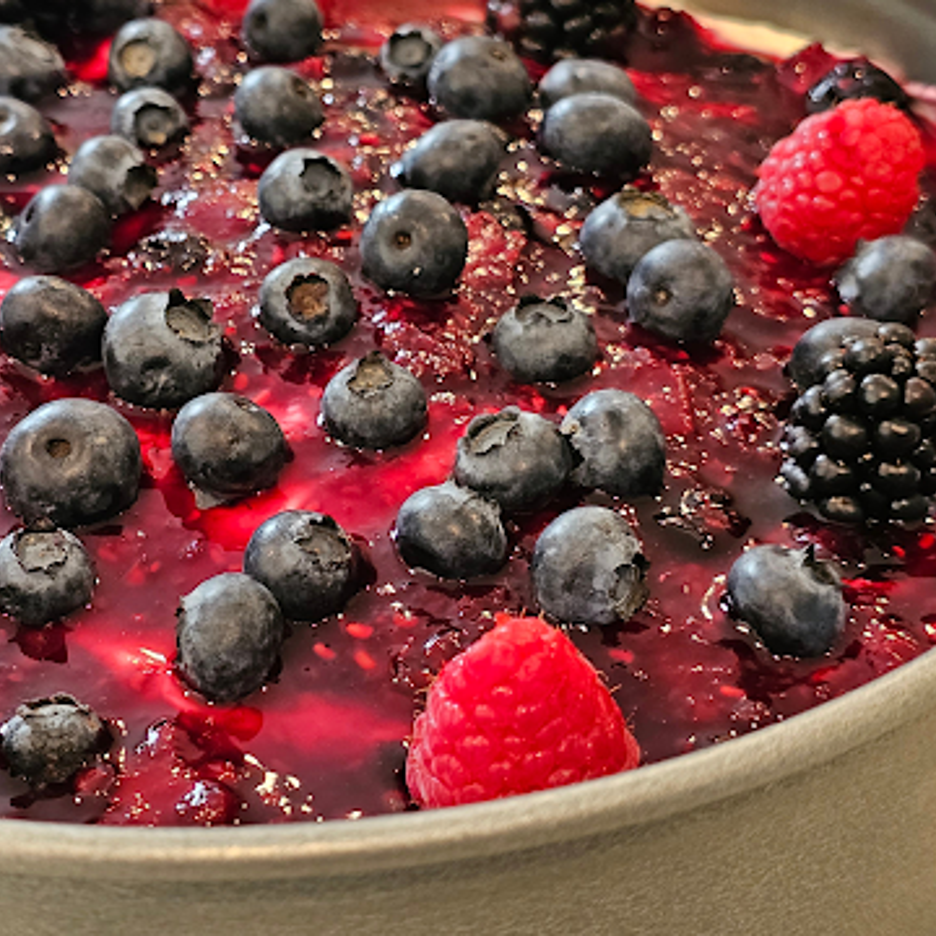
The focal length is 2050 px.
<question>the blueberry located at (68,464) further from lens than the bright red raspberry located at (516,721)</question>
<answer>yes</answer>
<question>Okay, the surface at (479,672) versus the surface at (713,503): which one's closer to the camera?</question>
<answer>surface at (479,672)</answer>
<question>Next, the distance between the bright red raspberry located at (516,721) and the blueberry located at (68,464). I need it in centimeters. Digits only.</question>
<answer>7.1</answer>
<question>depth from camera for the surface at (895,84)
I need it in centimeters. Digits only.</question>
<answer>33.7</answer>
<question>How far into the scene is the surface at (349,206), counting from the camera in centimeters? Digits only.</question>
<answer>30.9</answer>
